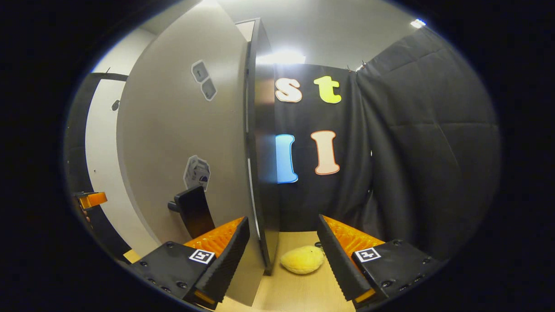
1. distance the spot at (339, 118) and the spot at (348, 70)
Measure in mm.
624
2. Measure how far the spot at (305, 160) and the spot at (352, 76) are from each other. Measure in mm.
970
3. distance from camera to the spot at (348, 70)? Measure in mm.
993
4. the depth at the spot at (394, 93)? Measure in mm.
546
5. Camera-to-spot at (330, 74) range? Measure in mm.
969
